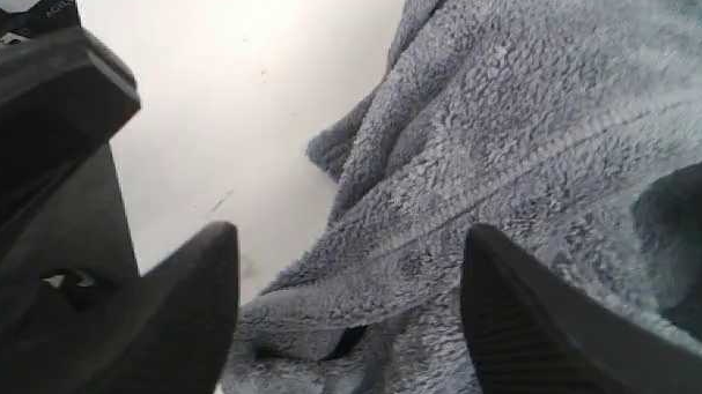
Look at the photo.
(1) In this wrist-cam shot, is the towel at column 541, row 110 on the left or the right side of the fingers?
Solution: right
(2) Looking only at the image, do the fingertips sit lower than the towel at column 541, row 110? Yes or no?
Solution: Yes
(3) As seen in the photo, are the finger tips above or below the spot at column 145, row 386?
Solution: Above
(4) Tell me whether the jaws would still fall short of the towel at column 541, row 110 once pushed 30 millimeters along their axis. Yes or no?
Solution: Yes
